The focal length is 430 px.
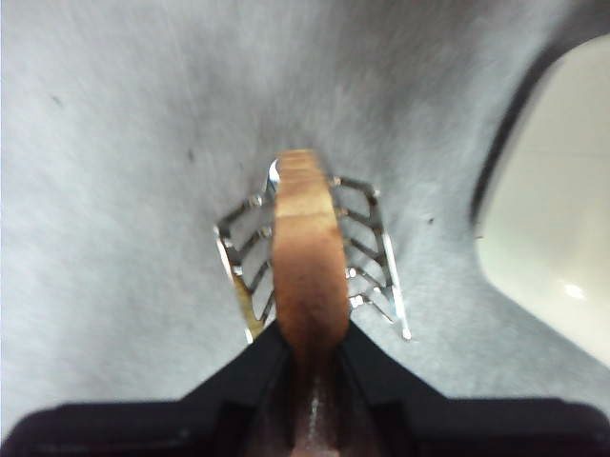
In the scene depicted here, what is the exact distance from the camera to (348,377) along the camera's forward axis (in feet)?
0.299

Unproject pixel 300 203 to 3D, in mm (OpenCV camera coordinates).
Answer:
(-3, -7, 115)

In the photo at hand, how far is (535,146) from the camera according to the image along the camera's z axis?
0.701ft

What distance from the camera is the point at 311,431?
0.350 ft

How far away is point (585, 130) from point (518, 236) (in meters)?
0.054

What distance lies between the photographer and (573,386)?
0.292 m

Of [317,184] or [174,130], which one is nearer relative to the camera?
[317,184]

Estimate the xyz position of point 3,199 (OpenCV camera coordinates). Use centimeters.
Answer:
(-16.7, -1.6, 23.6)

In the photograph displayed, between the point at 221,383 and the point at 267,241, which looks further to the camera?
the point at 267,241

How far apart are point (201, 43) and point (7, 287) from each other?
175mm

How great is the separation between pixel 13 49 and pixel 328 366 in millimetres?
232

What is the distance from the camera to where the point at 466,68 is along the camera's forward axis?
9.60 inches

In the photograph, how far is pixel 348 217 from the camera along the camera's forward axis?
0.254 meters

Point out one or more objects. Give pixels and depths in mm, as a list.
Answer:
- rack (376,252): 262 mm

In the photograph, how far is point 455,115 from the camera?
0.816 ft

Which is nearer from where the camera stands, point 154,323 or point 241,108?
point 241,108

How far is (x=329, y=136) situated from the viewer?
0.245 meters

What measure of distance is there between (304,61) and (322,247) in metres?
0.166
